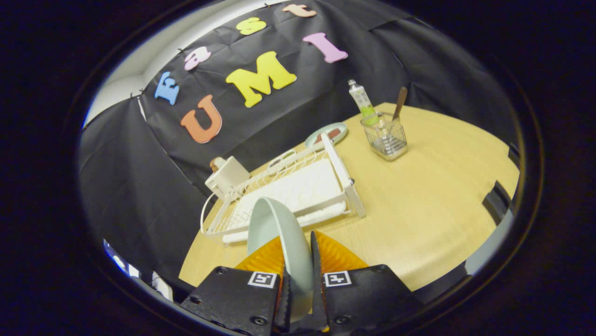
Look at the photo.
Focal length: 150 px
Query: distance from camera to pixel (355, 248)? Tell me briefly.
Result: Roughly 19.8 cm.
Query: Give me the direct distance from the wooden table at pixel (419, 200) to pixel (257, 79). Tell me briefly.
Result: Close to 91.6 cm.
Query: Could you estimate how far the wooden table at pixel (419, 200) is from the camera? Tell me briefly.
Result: 19.4 cm or so.
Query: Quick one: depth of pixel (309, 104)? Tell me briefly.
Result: 74.7 cm from the camera.
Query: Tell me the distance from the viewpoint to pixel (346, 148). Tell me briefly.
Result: Roughly 49.1 cm from the viewpoint.
